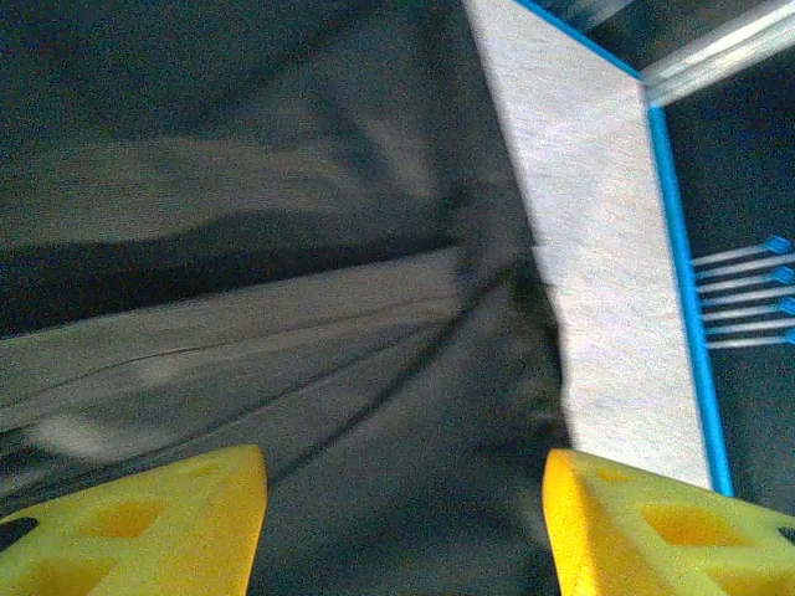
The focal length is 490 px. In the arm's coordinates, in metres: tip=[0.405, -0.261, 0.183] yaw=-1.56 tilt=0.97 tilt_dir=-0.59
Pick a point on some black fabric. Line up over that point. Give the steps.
Black fabric: pixel (200, 149)
Where the gripper would land: (172, 448)
Gap right in the image ~ -0.028 m, ignoring height (the point only appears right of the landing spot because of the viewpoint)
Gap up in the image ~ 0.095 m
Image right, in the arm's axes = (cos(yaw), sin(yaw)) = (cos(-1.56), sin(-1.56)) = (0.011, -1.000)
Image up, in the arm's axes = (-sin(yaw), cos(yaw)) = (1.000, 0.011)
Move = gap right * image right + gap up * image up = -0.028 * (0.011, -1.000) + 0.095 * (1.000, 0.011) = (0.095, 0.029) m
Goal = tip + move = (0.405, -0.261) + (0.095, 0.029) = (0.500, -0.232) m
Length of the move = sqrt(0.095**2 + 0.029**2) = 0.099 m
Lined up before the move (within 0.02 m)? 0.099 >= 0.02, so no
